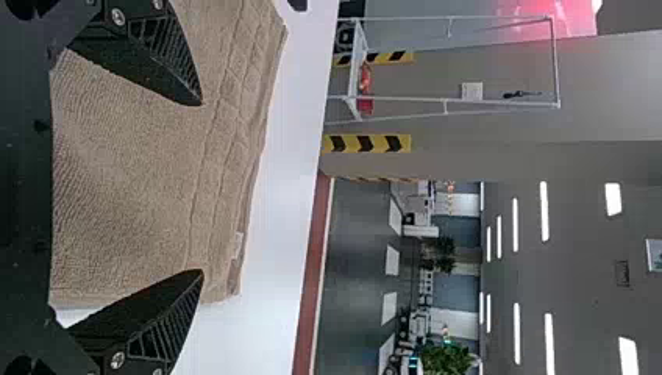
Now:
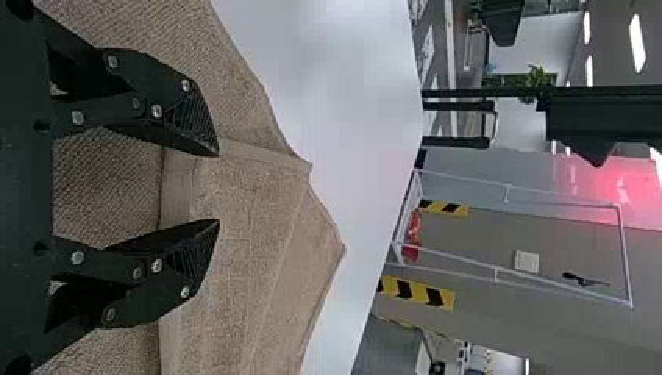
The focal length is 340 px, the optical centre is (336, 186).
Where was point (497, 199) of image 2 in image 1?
[440, 36]
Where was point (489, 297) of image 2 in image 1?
[441, 131]
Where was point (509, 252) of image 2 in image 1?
[456, 86]
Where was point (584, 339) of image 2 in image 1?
[522, 147]
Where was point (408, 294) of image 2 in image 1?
[369, 146]
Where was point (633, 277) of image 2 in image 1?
[562, 84]
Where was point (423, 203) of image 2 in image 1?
[370, 57]
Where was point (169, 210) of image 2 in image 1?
out of view
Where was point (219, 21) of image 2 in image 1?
out of view
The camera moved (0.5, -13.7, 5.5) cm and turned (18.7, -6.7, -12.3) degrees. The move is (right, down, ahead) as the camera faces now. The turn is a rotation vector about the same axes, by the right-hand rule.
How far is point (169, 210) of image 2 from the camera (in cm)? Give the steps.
Match in image 1: out of view, so can't triangulate
Estimated depth ≈ 17.8 cm
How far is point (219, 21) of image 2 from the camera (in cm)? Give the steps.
Match in image 1: out of view, so can't triangulate
Estimated depth ≈ 20.6 cm
